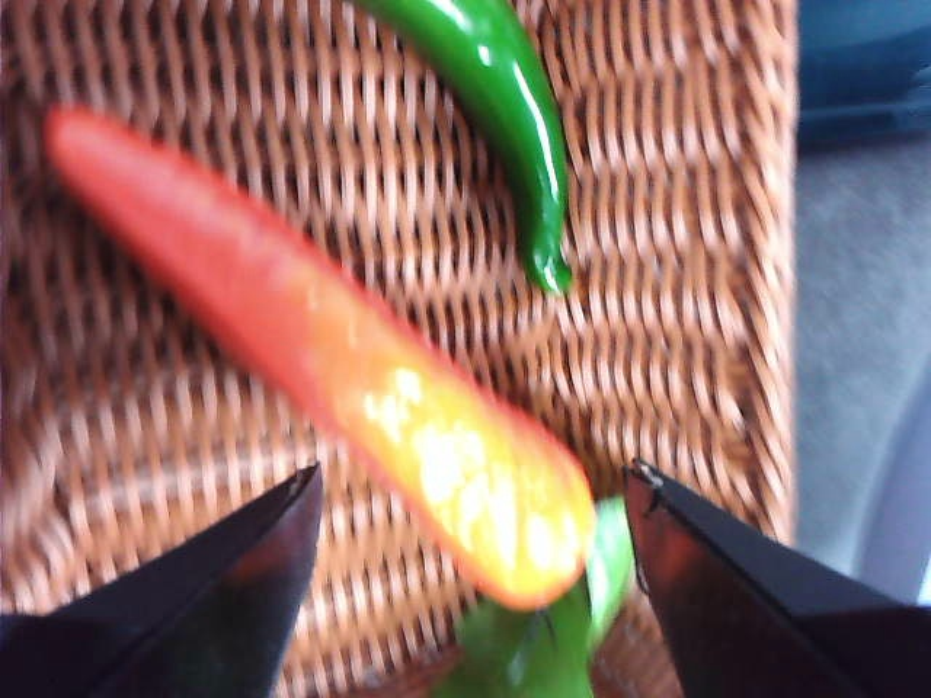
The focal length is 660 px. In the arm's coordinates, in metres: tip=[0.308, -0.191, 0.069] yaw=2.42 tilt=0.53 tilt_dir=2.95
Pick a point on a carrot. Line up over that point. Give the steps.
Carrot: pixel (264, 272)
Where the gripper would land: (476, 483)
Gap right in the image: about -0.037 m
Gap up in the image: about 0.042 m
Image right, in the arm's axes = (cos(yaw), sin(yaw)) = (cos(2.42), sin(2.42)) = (-0.751, 0.661)
Image up, in the arm's axes = (-sin(yaw), cos(yaw)) = (-0.661, -0.751)
Move = gap right * image right + gap up * image up = -0.037 * (-0.751, 0.661) + 0.042 * (-0.661, -0.751) = (0.000, -0.056) m
Goal = tip + move = (0.308, -0.191) + (0.000, -0.056) = (0.308, -0.247) m
Length of the move = sqrt(0.000^2 + (-0.056)^2) = 0.056 m
Lined up to begin with (within 0.02 m)? 0.056 >= 0.02, so no
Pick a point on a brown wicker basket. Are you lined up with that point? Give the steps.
Brown wicker basket: pixel (137, 435)
Where the gripper would land: (476, 483)
Gap right in the image: about -0.061 m
Gap up in the image: about 0.007 m
Image right, in the arm's axes = (cos(yaw), sin(yaw)) = (cos(2.42), sin(2.42)) = (-0.751, 0.661)
Image up, in the arm's axes = (-sin(yaw), cos(yaw)) = (-0.661, -0.751)
Move = gap right * image right + gap up * image up = -0.061 * (-0.751, 0.661) + 0.007 * (-0.661, -0.751) = (0.041, -0.046) m
Goal = tip + move = (0.308, -0.191) + (0.041, -0.046) = (0.349, -0.237) m
Length of the move = sqrt(0.041^2 + (-0.046)^2) = 0.062 m
Lined up (within 0.02 m)? 0.062 >= 0.02, so no
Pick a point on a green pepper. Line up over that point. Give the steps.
Green pepper: pixel (473, 42)
Where the gripper would land: (476, 483)
Gap right in the image: about 0.010 m
Gap up in the image: about 0.093 m
Image right, in the arm's axes = (cos(yaw), sin(yaw)) = (cos(2.42), sin(2.42)) = (-0.751, 0.661)
Image up, in the arm's axes = (-sin(yaw), cos(yaw)) = (-0.661, -0.751)
Move = gap right * image right + gap up * image up = 0.010 * (-0.751, 0.661) + 0.093 * (-0.661, -0.751) = (-0.069, -0.063) m
Goal = tip + move = (0.308, -0.191) + (-0.069, -0.063) = (0.239, -0.254) m
Length of the move = sqrt((-0.069)^2 + (-0.063)^2) = 0.093 m
Lined up to begin with (within 0.02 m)? 0.093 >= 0.02, so no
